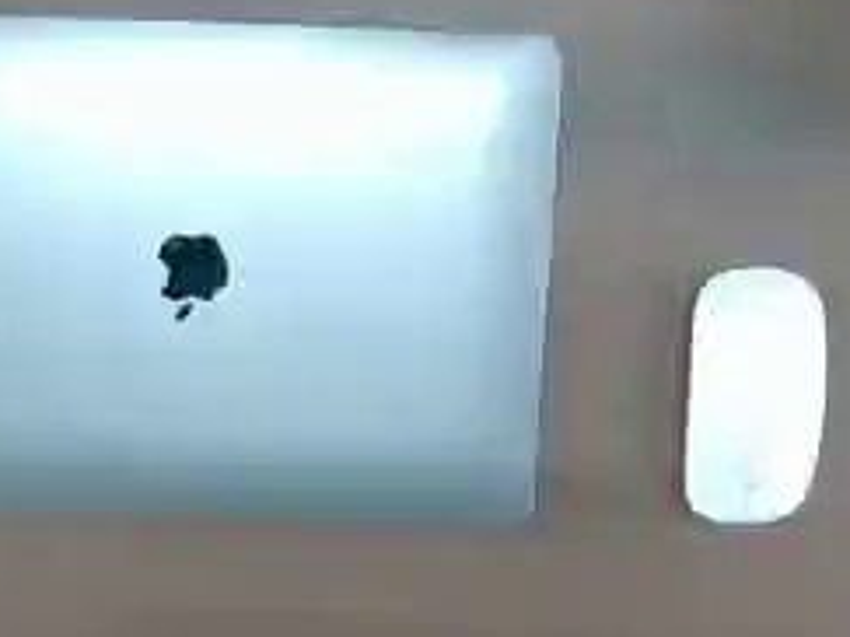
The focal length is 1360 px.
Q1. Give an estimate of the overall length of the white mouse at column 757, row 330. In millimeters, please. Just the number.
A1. 113

